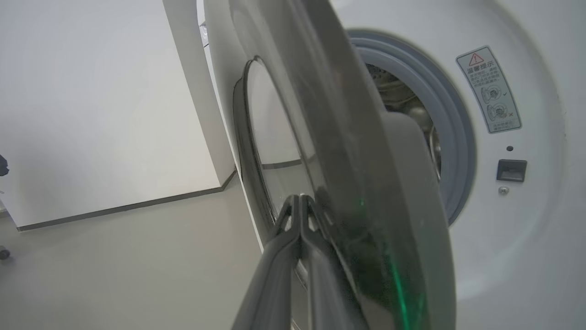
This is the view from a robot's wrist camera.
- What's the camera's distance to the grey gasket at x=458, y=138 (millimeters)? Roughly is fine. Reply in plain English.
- 214mm, roughly.
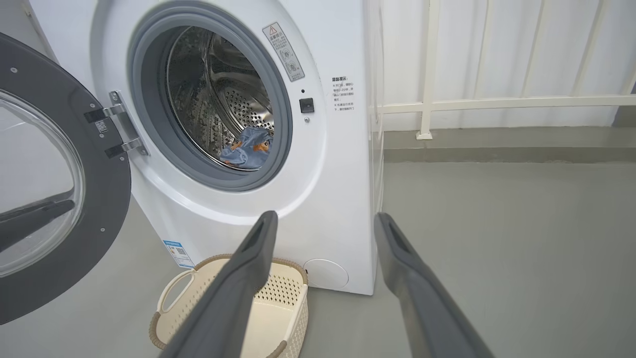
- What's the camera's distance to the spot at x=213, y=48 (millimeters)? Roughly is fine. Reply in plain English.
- 662mm, roughly.
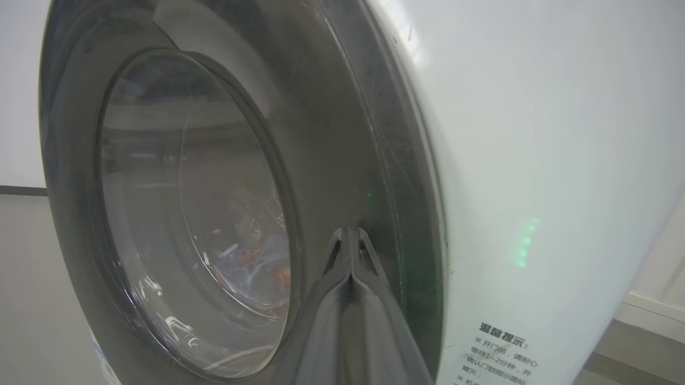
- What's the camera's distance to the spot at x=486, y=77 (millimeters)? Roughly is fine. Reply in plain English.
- 83mm, roughly.
